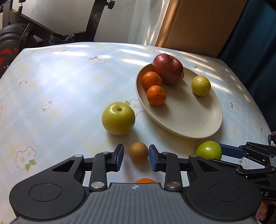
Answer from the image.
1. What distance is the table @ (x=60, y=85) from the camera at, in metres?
Approx. 0.221 metres
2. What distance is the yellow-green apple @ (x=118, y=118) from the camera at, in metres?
Approx. 0.164 metres
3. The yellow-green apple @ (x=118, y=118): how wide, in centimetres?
Approx. 4.6 centimetres
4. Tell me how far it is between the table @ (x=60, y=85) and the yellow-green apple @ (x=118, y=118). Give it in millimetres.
Approx. 155 millimetres
